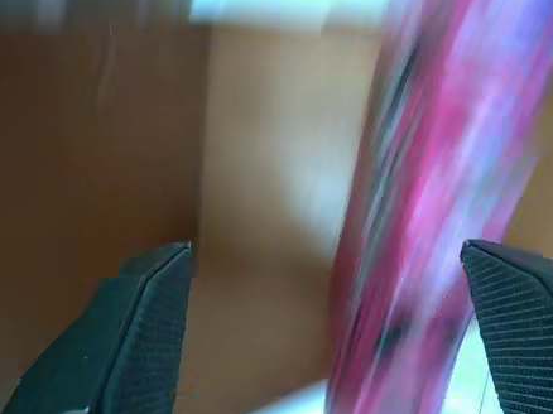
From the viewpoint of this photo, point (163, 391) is eight centimetres away.
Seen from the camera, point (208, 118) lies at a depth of twenty-eight centimetres.
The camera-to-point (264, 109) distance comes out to twenty-eight centimetres.
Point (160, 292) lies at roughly eight centimetres from the camera.
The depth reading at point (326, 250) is thirty centimetres.
